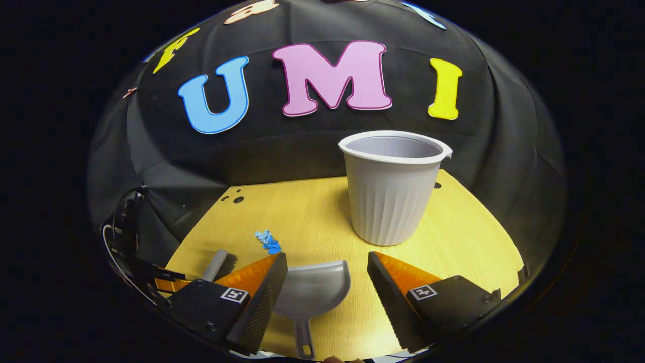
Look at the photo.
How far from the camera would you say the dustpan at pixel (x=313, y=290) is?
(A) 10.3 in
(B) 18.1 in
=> A
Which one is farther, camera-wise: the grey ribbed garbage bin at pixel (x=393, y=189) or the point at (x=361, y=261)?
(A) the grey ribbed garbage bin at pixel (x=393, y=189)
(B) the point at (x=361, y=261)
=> B
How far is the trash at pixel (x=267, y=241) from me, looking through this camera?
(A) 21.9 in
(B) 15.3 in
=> B
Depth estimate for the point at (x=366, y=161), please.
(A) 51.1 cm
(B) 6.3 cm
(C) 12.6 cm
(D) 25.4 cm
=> D
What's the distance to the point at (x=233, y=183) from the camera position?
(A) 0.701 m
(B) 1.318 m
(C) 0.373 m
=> A
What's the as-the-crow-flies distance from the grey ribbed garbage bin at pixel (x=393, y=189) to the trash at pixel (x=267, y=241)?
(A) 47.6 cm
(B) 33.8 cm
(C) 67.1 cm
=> B
